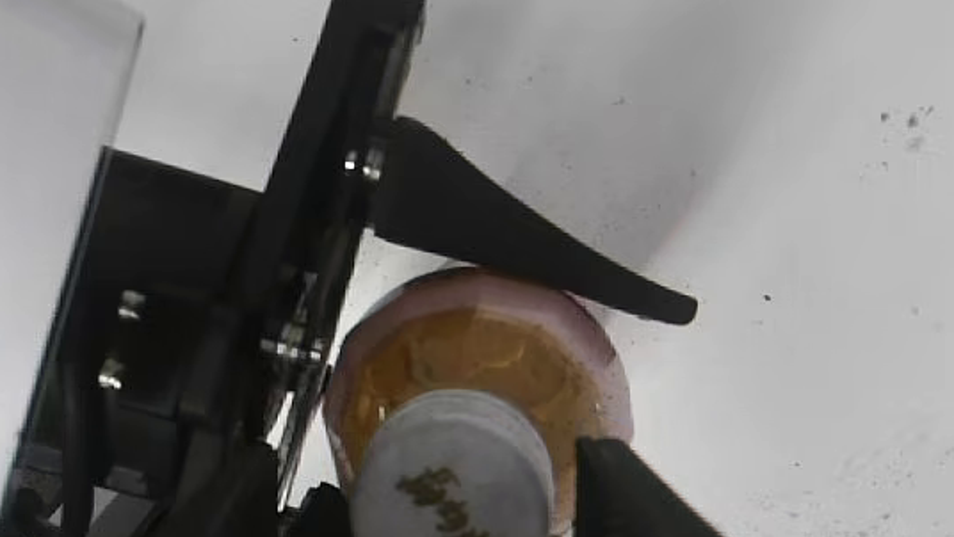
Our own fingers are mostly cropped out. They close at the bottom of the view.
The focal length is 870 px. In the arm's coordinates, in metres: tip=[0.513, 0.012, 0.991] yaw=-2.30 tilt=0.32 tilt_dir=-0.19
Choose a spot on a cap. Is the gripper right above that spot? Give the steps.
Cap: at (451, 521)
Going straight down, the gripper lands at: (428, 511)
Gap right in the image ≈ 0.003 m
Gap up in the image ≈ 0.000 m
Image right, in the arm's axes = (cos(yaw), sin(yaw)) = (cos(-2.30), sin(-2.30)) = (-0.666, -0.746)
Image up, in the arm's axes = (-sin(yaw), cos(yaw)) = (0.746, -0.666)
Move = gap right · image right + gap up · image up = 0.003 · (-0.666, -0.746) + 0.000 · (0.746, -0.666) = (-0.002, -0.002) m
Target = tip + move = (0.513, 0.012) + (-0.002, -0.002) = (0.511, 0.010) m
Distance to move = √((-0.002)² + (-0.002)²) = 0.003 m
Lined up (within 0.02 m)? 0.003 < 0.02, so yes
